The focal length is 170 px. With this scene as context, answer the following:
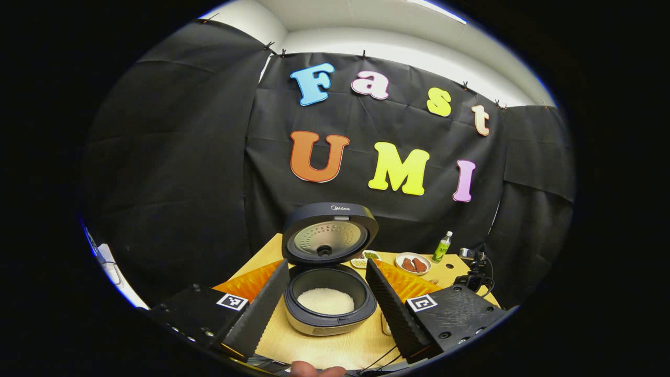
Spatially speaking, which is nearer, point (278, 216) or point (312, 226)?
point (312, 226)

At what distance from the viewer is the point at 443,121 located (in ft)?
2.618

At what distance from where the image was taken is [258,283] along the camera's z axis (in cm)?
9.3

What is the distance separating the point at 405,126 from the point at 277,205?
0.901m

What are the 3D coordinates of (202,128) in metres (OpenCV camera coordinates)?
(-0.637, -0.348, 0.555)

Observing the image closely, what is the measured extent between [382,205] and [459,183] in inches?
20.68

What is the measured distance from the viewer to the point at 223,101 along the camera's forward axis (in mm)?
600

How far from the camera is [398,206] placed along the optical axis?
2.974 feet

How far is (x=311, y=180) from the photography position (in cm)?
89.8

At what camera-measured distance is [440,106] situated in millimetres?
778

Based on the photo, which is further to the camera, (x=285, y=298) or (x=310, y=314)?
(x=285, y=298)

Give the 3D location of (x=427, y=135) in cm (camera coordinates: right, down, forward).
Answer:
(55.0, -38.0, 83.9)

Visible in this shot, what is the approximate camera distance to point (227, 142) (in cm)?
71.6

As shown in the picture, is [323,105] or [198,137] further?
[323,105]

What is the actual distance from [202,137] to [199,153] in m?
0.088

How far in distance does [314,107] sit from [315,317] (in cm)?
103.5

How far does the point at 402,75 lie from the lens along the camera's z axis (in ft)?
2.485

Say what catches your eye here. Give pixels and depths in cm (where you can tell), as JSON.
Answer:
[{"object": "rice cooker", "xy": [328, 309], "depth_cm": 35.4}, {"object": "green bottle", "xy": [443, 247], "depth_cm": 69.9}, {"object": "bench", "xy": [313, 345]}]
